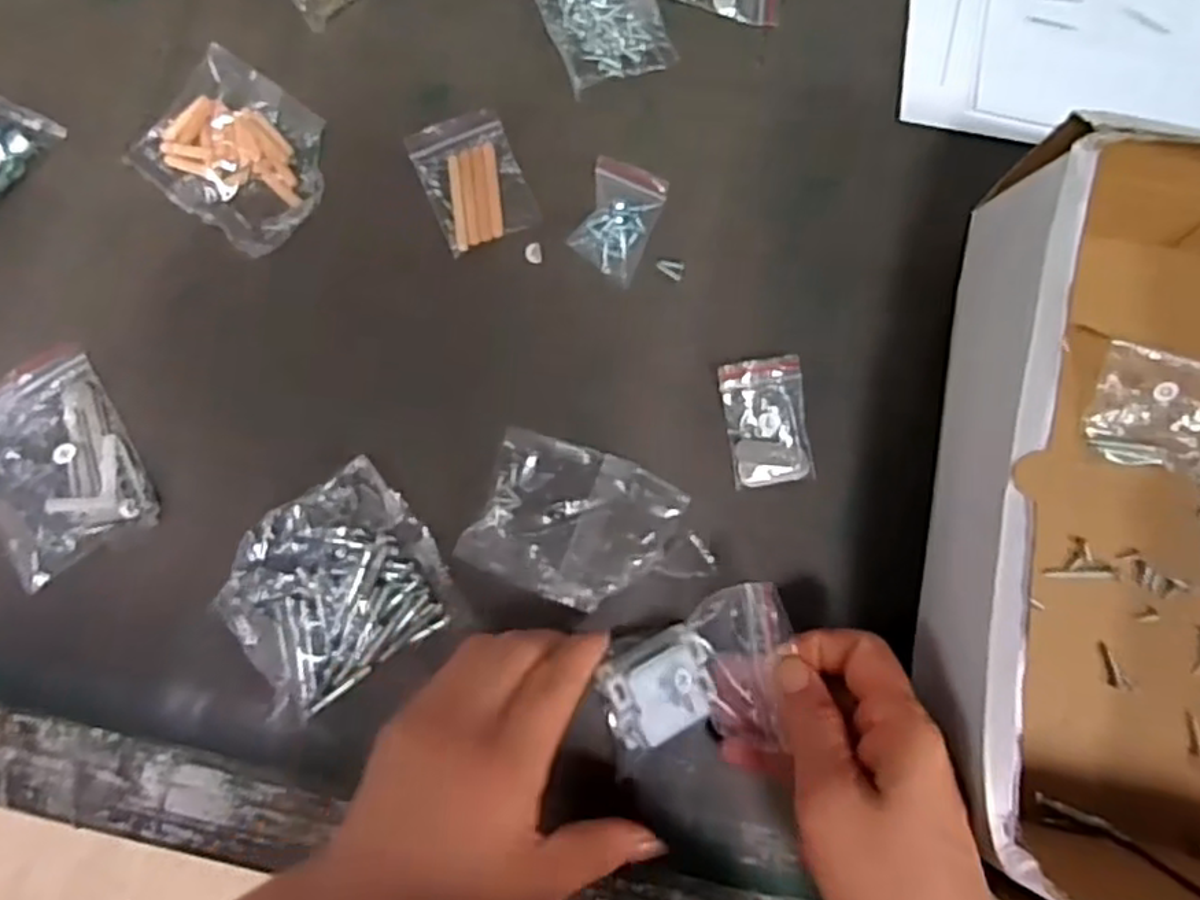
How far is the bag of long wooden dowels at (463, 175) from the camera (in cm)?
41.2
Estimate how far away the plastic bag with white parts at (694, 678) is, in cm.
35.2
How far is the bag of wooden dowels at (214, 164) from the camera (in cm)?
41.1
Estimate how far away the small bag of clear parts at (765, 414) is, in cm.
38.6
